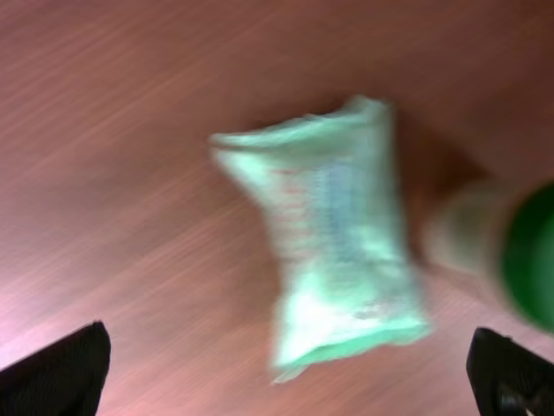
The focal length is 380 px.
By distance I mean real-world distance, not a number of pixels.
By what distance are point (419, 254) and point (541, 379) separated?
155mm

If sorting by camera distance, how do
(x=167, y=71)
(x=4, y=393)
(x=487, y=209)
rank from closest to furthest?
(x=4, y=393) → (x=487, y=209) → (x=167, y=71)

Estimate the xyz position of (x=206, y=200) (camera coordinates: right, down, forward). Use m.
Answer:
(-0.038, -0.004, 0.204)

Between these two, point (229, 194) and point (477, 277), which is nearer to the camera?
point (477, 277)

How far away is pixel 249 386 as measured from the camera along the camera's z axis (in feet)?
0.70

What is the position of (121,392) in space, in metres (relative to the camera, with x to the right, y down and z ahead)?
(-0.086, 0.102, 0.208)

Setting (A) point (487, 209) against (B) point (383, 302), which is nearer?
(A) point (487, 209)

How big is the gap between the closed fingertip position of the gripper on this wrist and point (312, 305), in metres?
0.11

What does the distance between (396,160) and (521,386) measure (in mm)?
154

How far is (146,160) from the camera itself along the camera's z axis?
20.0 cm

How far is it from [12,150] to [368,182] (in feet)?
0.61

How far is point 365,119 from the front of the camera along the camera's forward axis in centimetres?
20.4

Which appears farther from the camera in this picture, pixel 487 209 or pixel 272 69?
pixel 272 69

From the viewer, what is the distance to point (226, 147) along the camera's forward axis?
0.20m

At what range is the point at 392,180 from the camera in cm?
21.2

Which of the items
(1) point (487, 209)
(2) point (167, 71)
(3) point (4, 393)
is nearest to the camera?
(3) point (4, 393)

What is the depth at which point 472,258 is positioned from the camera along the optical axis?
0.17m

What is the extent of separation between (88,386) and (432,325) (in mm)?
194

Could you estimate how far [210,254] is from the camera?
207 mm

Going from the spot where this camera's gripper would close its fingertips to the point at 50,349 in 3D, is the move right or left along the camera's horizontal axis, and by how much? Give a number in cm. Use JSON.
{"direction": "left", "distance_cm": 4.9}

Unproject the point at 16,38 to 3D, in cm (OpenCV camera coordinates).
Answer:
(-13.0, -8.4, 18.9)

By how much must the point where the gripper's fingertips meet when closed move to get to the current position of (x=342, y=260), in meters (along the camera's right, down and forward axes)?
(0.033, -0.005, 0.112)

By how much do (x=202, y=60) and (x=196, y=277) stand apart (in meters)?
0.12

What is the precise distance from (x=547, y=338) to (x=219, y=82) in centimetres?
25.3

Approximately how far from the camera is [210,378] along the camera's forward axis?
0.21 metres

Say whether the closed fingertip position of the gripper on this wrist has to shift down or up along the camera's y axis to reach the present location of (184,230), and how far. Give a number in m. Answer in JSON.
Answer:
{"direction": "up", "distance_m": 0.022}

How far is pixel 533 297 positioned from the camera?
5.57 inches
